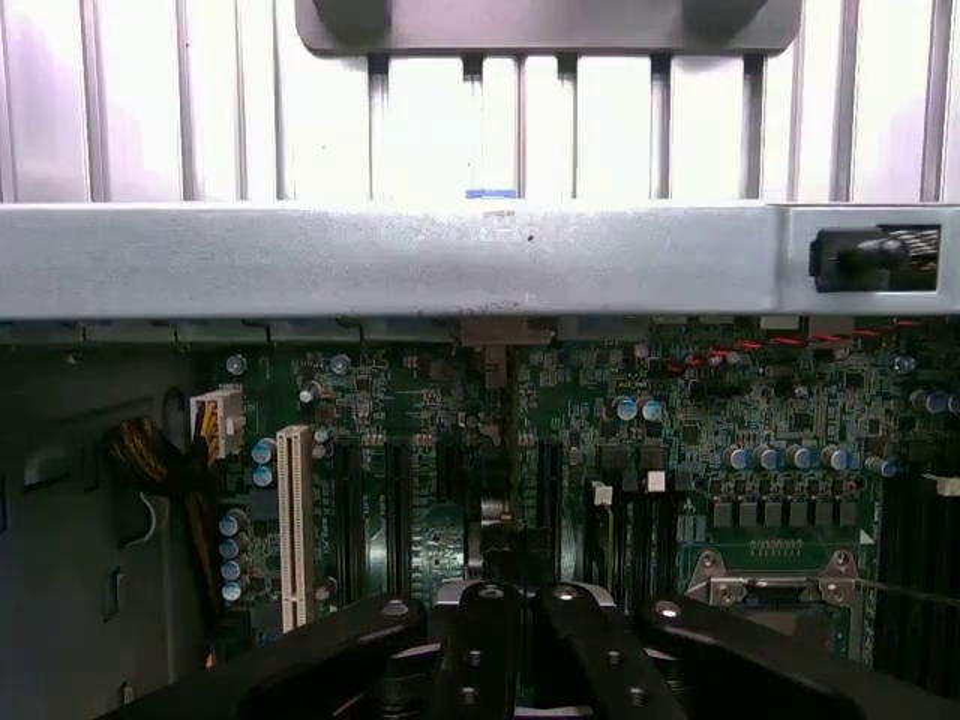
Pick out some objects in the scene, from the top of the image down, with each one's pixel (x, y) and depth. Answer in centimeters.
- silver metal bar: [246, 261]; 8.5 cm
- red wire: [786, 342]; 23.1 cm
- blue capacitor: [651, 411]; 23.3 cm
- white slot connector: [228, 417]; 22.0 cm
- white slot connector: [294, 443]; 22.6 cm
- green circuit board: [678, 443]; 24.1 cm
- black memory slot: [449, 450]; 23.4 cm
- black cable bundle: [137, 452]; 17.1 cm
- black memory slot: [398, 455]; 23.6 cm
- black memory slot: [549, 461]; 23.3 cm
- black memory slot: [948, 504]; 23.6 cm
- black memory slot: [666, 506]; 23.6 cm
- black memory slot: [642, 530]; 23.9 cm
- black memory slot: [590, 540]; 24.1 cm
- black memory slot: [921, 546]; 24.2 cm
- black memory slot: [351, 551]; 24.2 cm
- gray metal bracket: [837, 584]; 24.2 cm
- black memory slot: [888, 618]; 24.6 cm

